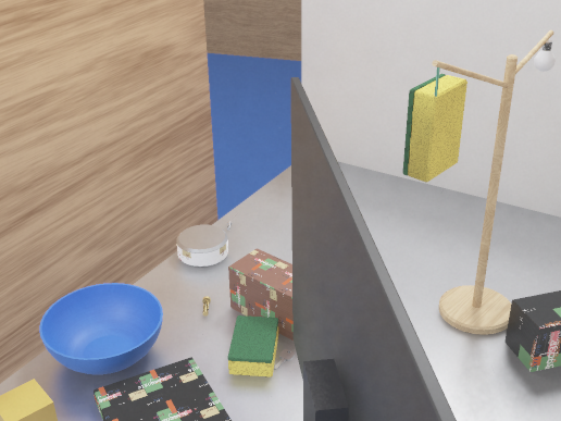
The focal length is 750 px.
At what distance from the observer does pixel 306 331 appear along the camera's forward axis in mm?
784

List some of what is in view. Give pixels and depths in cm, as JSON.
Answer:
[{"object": "bowl", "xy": [102, 327], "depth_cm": 108.0}, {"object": "can", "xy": [202, 246], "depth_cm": 121.5}]

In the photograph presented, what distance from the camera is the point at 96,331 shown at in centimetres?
107.6

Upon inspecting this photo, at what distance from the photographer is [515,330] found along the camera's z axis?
1.025 m

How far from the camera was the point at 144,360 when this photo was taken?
3.381ft

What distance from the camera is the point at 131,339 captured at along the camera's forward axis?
1061 mm

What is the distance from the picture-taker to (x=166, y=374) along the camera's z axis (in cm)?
97.6

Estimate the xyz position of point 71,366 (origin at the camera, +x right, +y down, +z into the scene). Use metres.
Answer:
(-0.270, 0.201, 0.959)

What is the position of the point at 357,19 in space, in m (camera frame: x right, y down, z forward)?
(0.139, -0.349, 1.386)

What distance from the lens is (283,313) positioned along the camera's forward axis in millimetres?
1054

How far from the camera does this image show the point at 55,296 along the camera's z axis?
4.664ft

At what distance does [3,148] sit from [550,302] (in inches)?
34.18
